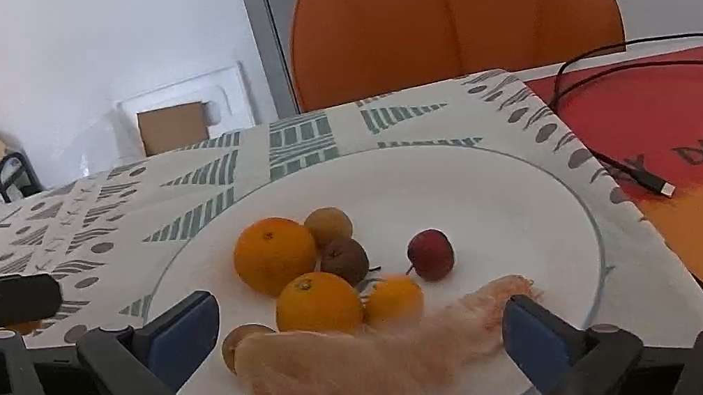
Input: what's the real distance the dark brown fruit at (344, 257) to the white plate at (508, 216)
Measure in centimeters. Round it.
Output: 8
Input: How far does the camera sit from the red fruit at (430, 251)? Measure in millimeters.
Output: 243
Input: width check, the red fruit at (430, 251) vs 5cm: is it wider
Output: no
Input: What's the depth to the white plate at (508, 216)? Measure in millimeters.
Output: 252
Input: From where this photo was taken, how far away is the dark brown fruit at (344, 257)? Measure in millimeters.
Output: 252
